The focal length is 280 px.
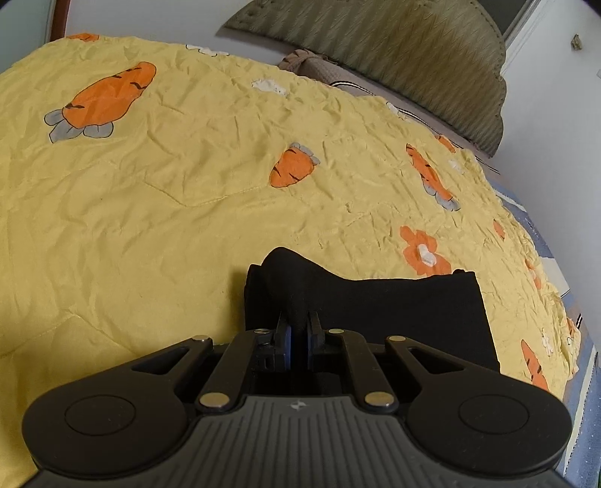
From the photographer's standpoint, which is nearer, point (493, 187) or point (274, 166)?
point (274, 166)

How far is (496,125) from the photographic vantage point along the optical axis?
156.4 cm

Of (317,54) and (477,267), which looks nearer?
(477,267)

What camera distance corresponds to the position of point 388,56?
3.522ft

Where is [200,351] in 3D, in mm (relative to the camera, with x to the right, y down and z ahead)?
(-32, 33, 84)

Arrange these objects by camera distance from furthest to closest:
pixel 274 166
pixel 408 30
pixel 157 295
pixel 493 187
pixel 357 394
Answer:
1. pixel 493 187
2. pixel 408 30
3. pixel 274 166
4. pixel 157 295
5. pixel 357 394

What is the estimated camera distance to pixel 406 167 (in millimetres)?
482

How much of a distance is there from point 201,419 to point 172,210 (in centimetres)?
18.5

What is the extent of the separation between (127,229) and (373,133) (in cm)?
49.0

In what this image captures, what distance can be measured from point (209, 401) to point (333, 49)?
134.1 centimetres

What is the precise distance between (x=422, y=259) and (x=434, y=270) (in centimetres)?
2.2

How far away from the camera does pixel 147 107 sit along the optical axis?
0.872 feet

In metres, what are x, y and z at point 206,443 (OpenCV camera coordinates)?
(-0.019, 0.040, 0.046)

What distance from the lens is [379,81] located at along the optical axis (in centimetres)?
119.1

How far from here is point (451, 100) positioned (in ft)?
4.387

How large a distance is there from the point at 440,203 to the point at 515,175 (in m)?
2.025

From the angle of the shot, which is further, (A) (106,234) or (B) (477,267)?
(B) (477,267)

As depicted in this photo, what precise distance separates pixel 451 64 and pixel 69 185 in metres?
1.704

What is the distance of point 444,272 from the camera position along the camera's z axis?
13.18 inches

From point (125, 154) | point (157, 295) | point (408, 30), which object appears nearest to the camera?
point (157, 295)

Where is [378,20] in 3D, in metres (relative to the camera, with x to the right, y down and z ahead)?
(0.354, -1.027, 0.903)

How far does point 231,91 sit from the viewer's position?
373 millimetres

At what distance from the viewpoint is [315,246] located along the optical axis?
0.846ft
